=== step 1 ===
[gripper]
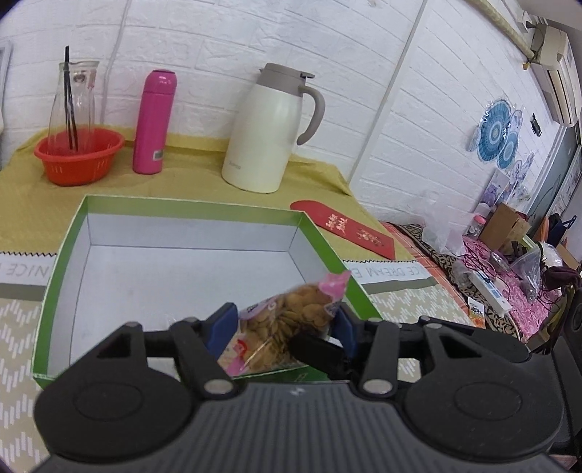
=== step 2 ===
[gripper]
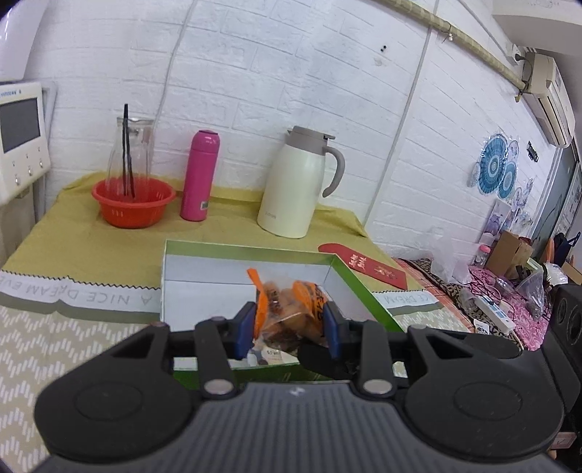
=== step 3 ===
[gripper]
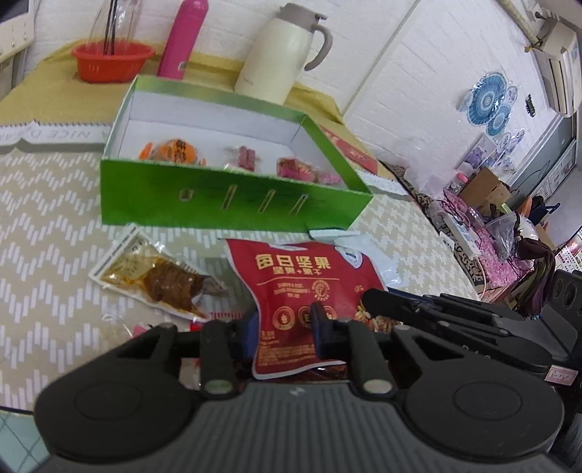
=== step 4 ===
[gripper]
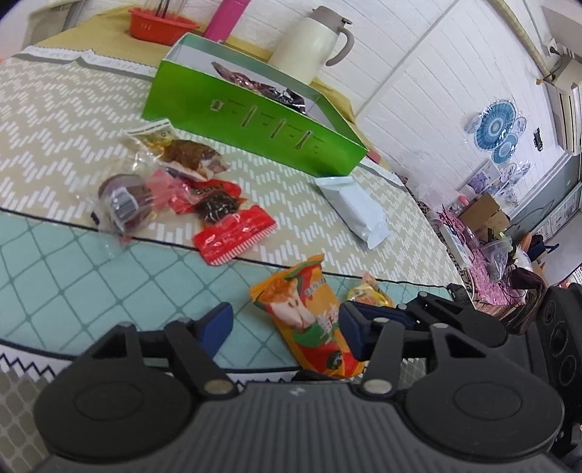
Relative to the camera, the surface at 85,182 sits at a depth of 0.150m.
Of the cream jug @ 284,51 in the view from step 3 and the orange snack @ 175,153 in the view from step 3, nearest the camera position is the orange snack.
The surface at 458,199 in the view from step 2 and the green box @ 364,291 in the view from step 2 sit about 0.929m from each other.
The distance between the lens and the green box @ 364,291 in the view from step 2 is 0.396m.
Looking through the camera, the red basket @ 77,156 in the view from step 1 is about 0.296m away.
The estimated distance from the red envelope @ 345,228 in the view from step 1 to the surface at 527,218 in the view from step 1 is 1.827m.
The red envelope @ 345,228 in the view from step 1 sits 0.542m from the camera.
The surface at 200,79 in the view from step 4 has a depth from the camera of 0.218m.
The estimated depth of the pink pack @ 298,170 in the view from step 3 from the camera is 0.302m.
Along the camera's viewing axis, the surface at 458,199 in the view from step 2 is 1.044m out.
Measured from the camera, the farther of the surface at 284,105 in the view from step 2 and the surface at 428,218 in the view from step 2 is the surface at 428,218 in the view from step 2.
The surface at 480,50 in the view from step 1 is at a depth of 0.632m.
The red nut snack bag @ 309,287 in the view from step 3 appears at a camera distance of 0.179m.
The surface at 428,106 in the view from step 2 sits 0.767m from the camera.
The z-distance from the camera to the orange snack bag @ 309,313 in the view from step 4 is 0.166m.
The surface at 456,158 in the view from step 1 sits 0.919m from the camera.
